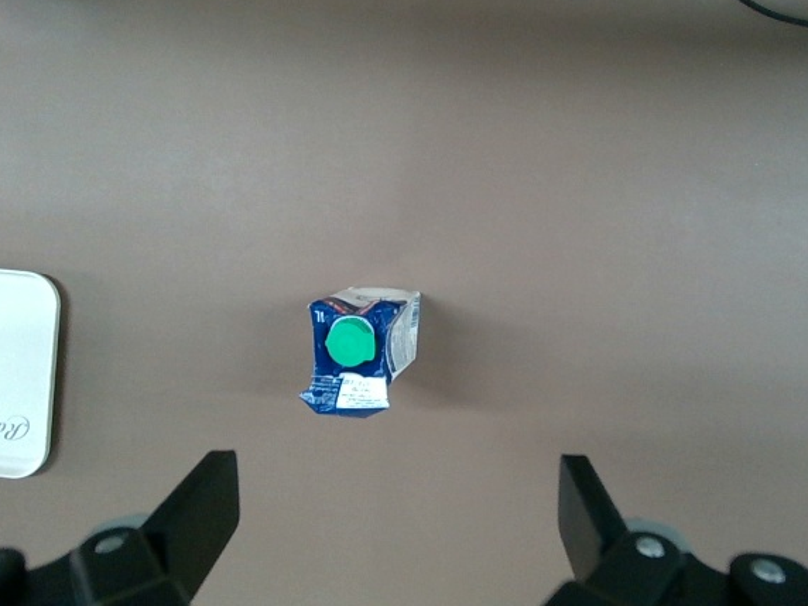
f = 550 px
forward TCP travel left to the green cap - 21 cm
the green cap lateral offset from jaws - 5 cm left
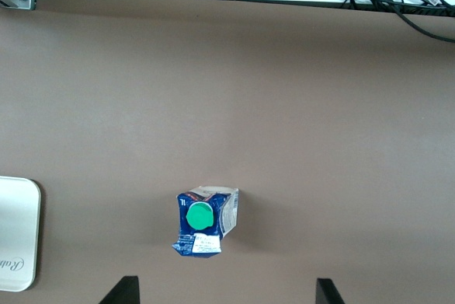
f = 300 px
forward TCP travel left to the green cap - 21 cm
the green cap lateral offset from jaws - 5 cm left
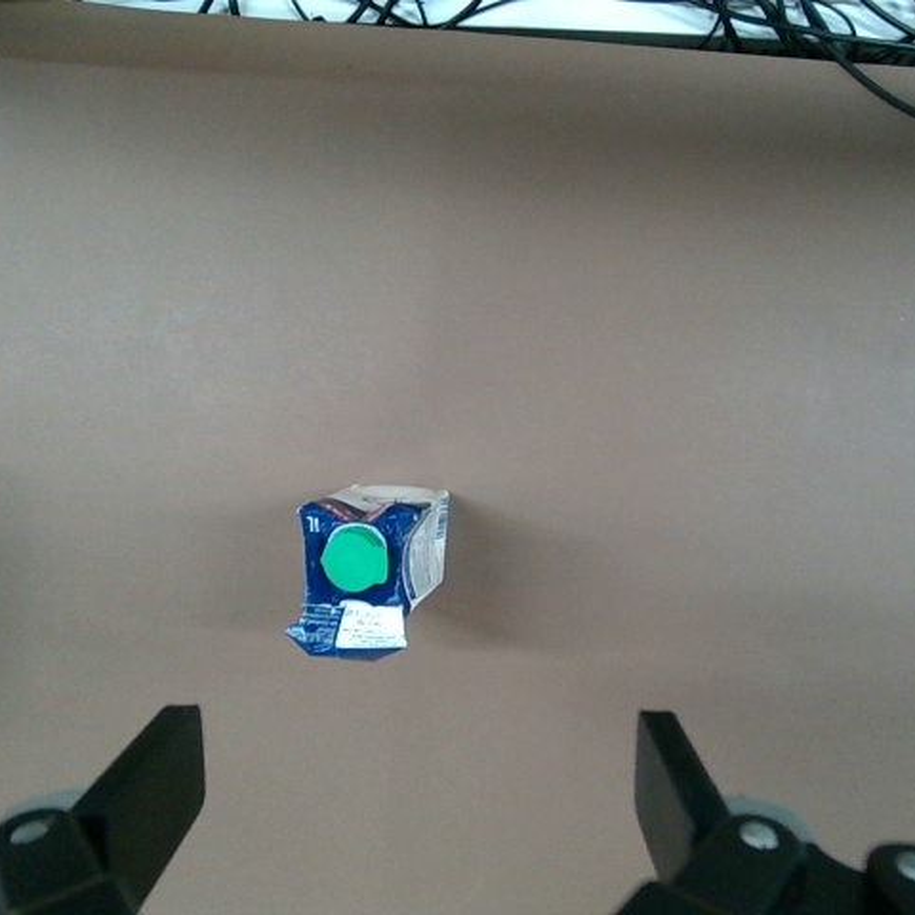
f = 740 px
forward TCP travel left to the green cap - 21 cm
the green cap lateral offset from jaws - 5 cm left
